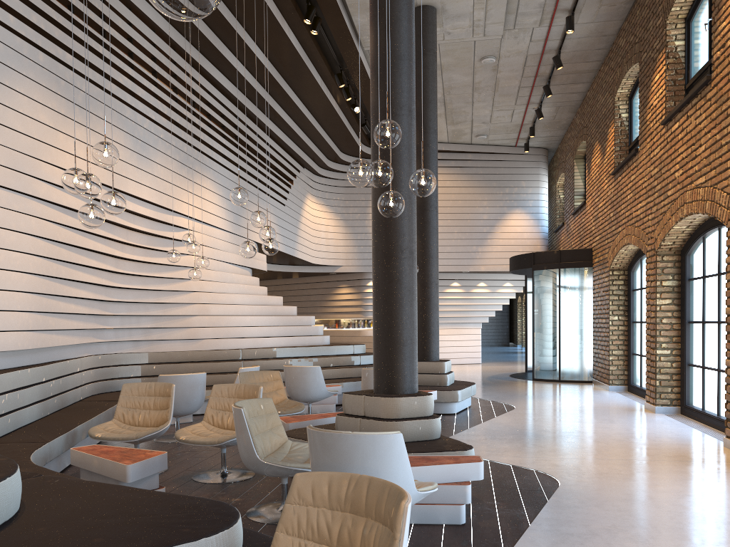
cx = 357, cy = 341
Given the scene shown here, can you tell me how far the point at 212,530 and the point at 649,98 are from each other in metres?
9.10

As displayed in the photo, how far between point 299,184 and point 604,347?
8049 mm

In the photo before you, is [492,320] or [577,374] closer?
[577,374]

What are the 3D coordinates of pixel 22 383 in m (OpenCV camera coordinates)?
(-3.06, 0.38, 5.74)

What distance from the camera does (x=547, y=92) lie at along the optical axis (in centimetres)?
1255

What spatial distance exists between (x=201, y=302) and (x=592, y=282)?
7950 millimetres

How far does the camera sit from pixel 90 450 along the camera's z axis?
4708 millimetres

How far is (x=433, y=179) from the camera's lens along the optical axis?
149 inches

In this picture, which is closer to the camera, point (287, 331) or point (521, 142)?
point (287, 331)

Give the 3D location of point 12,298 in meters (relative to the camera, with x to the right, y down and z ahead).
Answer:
(-3.09, -0.39, 5.63)

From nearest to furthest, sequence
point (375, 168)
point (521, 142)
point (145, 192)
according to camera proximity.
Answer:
point (375, 168) < point (145, 192) < point (521, 142)

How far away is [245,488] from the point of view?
4.99m

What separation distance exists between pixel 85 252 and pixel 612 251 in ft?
28.4

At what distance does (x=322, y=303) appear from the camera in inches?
744

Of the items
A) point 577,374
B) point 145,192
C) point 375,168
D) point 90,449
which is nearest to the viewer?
point 375,168

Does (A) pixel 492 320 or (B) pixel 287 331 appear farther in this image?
(A) pixel 492 320

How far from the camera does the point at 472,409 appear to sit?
928 centimetres

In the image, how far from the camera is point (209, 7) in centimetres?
126

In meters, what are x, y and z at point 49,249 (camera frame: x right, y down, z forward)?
(-3.07, -0.91, 6.25)

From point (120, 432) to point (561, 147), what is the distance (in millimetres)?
15010

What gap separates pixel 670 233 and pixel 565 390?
4177 millimetres

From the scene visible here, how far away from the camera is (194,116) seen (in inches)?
377

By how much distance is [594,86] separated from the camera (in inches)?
497
